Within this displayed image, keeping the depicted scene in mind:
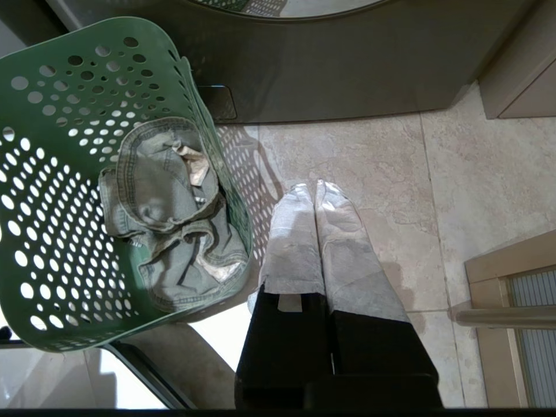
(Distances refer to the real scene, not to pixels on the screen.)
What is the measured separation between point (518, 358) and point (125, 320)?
0.590 metres

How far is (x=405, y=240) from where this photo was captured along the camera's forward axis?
694 mm

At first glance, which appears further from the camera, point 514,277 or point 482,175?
point 482,175

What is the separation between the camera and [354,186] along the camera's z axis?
2.384 ft

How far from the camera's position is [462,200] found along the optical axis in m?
0.708

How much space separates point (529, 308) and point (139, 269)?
1.949 feet

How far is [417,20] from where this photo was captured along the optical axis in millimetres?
503

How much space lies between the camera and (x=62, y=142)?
0.603 metres

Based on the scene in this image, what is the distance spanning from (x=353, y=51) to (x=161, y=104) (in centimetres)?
32.3

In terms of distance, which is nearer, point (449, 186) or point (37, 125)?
point (37, 125)

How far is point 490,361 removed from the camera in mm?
589

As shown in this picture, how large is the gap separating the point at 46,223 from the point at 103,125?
196 mm

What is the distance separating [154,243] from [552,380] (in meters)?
0.629

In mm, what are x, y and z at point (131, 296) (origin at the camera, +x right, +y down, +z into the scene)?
(-255, 153, 648)

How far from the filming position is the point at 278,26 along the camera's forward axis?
49.7cm

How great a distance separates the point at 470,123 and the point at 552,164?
17.3 centimetres

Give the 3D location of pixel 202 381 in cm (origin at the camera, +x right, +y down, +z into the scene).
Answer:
(-13.3, 30.2, 64.7)

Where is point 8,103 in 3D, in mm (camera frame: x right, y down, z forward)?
(-368, -143, 509)

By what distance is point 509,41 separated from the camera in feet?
2.119

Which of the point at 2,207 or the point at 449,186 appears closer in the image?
the point at 2,207

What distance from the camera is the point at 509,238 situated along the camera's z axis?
682 millimetres
